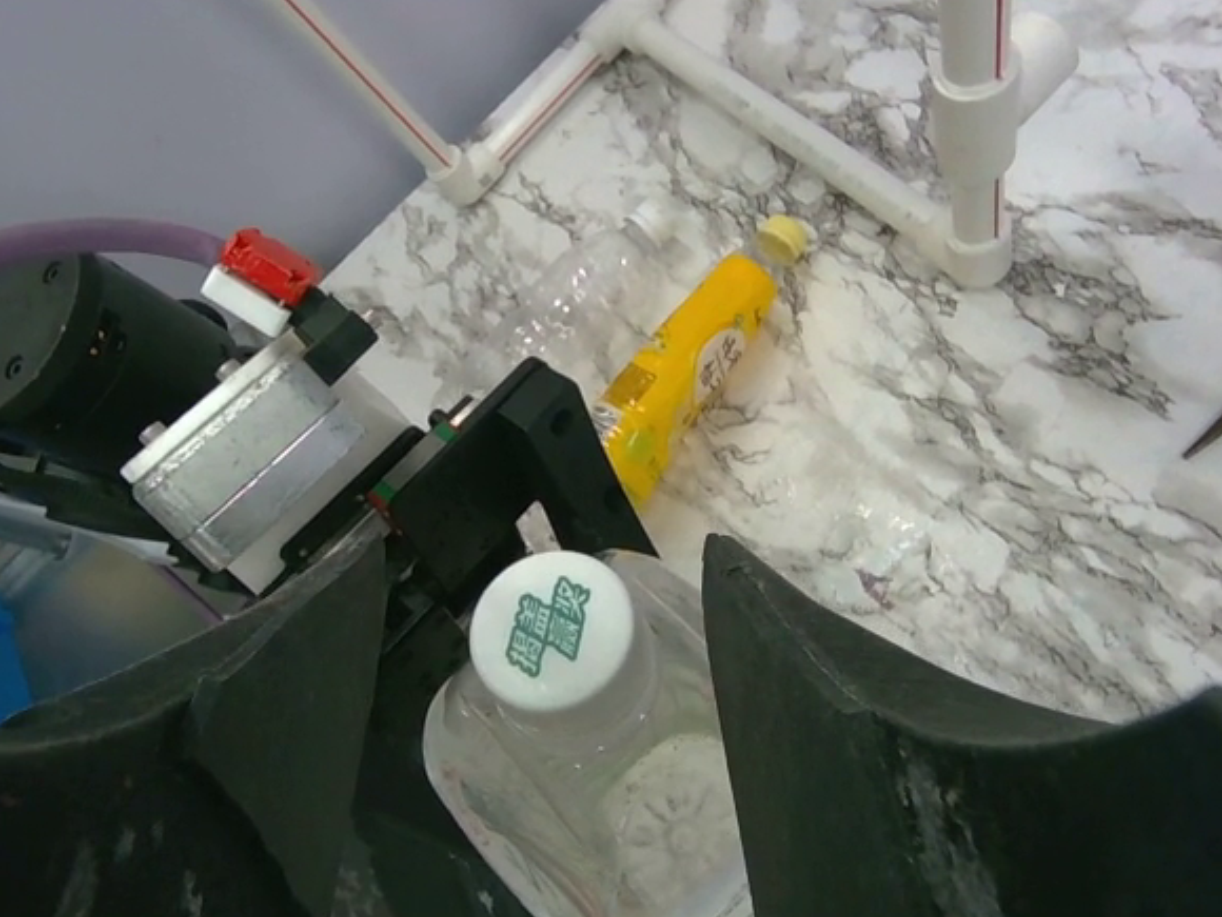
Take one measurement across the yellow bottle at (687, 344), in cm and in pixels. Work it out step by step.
True size: about 5.0 cm
Edge pixels: (660, 326), (727, 370)
Size in the image = sqrt((727 - 660)^2 + (370 - 326)^2) = 80 px
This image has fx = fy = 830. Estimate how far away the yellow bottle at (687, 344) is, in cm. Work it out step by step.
Depth = focal length * true size / size in the image = 830 * 5.0 / 80 = 51.9 cm
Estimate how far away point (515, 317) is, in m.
0.635
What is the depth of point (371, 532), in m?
0.216
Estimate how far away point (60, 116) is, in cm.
58.6
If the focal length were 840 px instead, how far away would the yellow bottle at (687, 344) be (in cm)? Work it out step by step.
Depth = focal length * true size / size in the image = 840 * 5.0 / 80 = 52.5 cm
